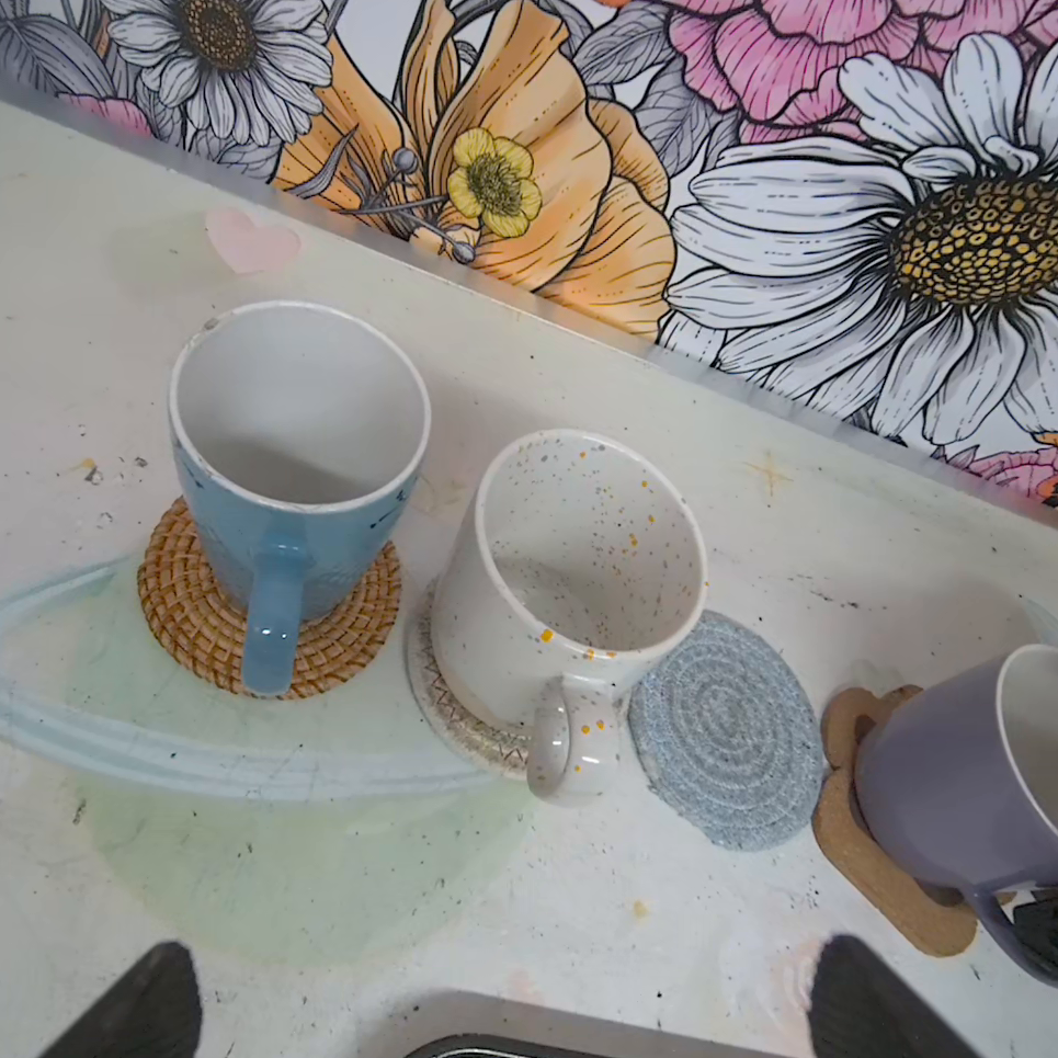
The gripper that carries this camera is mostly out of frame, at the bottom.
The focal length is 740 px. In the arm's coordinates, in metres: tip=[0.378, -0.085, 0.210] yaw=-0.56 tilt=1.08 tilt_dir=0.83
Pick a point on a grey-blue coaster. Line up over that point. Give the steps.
Grey-blue coaster: at (727, 730)
Going straight down, the gripper lands at: (320, 1055)
Gap right in the image ≈ 0.175 m
Gap up in the image ≈ 0.125 m
Image right, in the arm's axes = (cos(yaw), sin(yaw)) = (cos(-0.56), sin(-0.56)) = (0.847, -0.531)
Image up, in the arm's axes = (-sin(yaw), cos(yaw)) = (0.531, 0.847)
Move = gap right × image right + gap up × image up = 0.175 × (0.847, -0.531) + 0.125 × (0.531, 0.847) = (0.215, 0.013) m
Goal = tip + move = (0.378, -0.085) + (0.215, 0.013) = (0.593, -0.072) m
Distance to move = √(0.215² + 0.013²) = 0.215 m
Lined up before moving (within 0.02 m)? 0.215 ≥ 0.02, so no
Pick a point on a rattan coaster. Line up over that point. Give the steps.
Rattan coaster: at (215, 626)
Going straight down, the gripper lands at: (320, 1055)
Gap right in the image ≈ -0.062 m
Gap up in the image ≈ 0.140 m
Image right, in the arm's axes = (cos(yaw), sin(yaw)) = (cos(-0.56), sin(-0.56)) = (0.847, -0.531)
Image up, in the arm's axes = (-sin(yaw), cos(yaw)) = (0.531, 0.847)
Move = gap right × image right + gap up × image up = -0.062 × (0.847, -0.531) + 0.140 × (0.531, 0.847) = (0.022, 0.152) m
Goal = tip + move = (0.378, -0.085) + (0.022, 0.152) = (0.400, 0.067) m
Distance to move = √(0.022² + 0.152²) = 0.154 m
Lined up before moving (within 0.02 m)? 0.154 ≥ 0.02, so no
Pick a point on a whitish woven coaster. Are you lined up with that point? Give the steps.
Whitish woven coaster: at (453, 717)
Going straight down, the gripper lands at: (320, 1055)
Gap right in the image ≈ 0.039 m
Gap up in the image ≈ 0.114 m
Image right, in the arm's axes = (cos(yaw), sin(yaw)) = (cos(-0.56), sin(-0.56)) = (0.847, -0.531)
Image up, in the arm's axes = (-sin(yaw), cos(yaw)) = (0.531, 0.847)
Move = gap right × image right + gap up × image up = 0.039 × (0.847, -0.531) + 0.114 × (0.531, 0.847) = (0.094, 0.076) m
Goal = tip + move = (0.378, -0.085) + (0.094, 0.076) = (0.472, -0.009) m
Distance to move = √(0.094² + 0.076²) = 0.121 m
Lined up (within 0.02 m)? 0.121 ≥ 0.02, so no
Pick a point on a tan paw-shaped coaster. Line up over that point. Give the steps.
Tan paw-shaped coaster: at (845, 843)
Going straight down, the gripper lands at: (320, 1055)
Gap right in the image ≈ 0.232 m
Gap up in the image ≈ 0.080 m
Image right, in the arm's axes = (cos(yaw), sin(yaw)) = (cos(-0.56), sin(-0.56)) = (0.847, -0.531)
Image up, in the arm's axes = (-sin(yaw), cos(yaw)) = (0.531, 0.847)
Move = gap right × image right + gap up × image up = 0.232 × (0.847, -0.531) + 0.080 × (0.531, 0.847) = (0.239, -0.055) m
Goal = tip + move = (0.378, -0.085) + (0.239, -0.055) = (0.617, -0.140) m
Distance to move = √(0.239² + (-0.055)²) = 0.245 m
Lined up before moving (within 0.02 m)? 0.245 ≥ 0.02, so no
